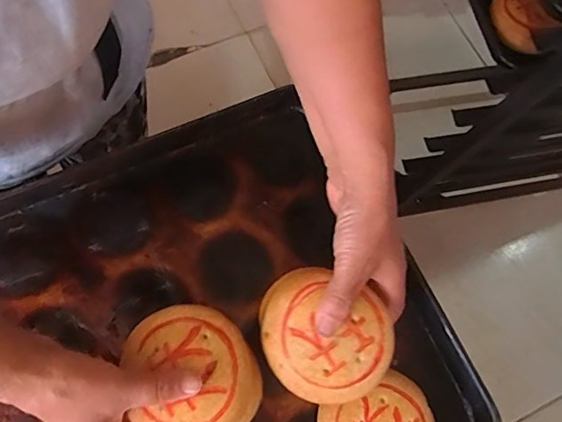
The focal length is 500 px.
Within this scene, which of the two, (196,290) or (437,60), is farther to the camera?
(437,60)

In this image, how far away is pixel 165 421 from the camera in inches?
14.02

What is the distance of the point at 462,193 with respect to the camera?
1.230 m

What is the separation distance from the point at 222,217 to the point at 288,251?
7.7 centimetres

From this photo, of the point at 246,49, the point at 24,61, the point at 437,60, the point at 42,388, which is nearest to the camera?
the point at 24,61

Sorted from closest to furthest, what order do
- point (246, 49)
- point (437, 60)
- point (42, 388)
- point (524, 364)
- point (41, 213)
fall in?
point (42, 388) < point (41, 213) < point (524, 364) < point (246, 49) < point (437, 60)

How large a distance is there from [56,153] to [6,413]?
24.9cm

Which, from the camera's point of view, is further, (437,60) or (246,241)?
(437,60)

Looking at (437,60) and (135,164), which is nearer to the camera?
(135,164)

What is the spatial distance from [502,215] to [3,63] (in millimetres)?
1321

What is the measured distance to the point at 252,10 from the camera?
1445 mm

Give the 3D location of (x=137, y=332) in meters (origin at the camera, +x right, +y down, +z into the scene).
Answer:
(-0.111, 0.094, 0.379)

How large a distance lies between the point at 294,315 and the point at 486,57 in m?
1.383

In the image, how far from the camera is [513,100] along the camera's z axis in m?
0.667

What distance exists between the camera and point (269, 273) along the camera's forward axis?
0.501 m

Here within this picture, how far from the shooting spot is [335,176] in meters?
0.391

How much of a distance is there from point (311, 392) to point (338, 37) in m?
0.262

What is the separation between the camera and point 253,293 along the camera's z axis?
0.492 metres

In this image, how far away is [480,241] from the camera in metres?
1.350

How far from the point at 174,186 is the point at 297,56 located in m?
0.216

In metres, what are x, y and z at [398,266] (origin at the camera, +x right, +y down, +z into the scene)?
(0.092, 0.044, 0.404)

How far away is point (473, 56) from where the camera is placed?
5.083 ft

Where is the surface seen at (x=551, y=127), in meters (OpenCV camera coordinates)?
(0.480, -0.149, 0.929)
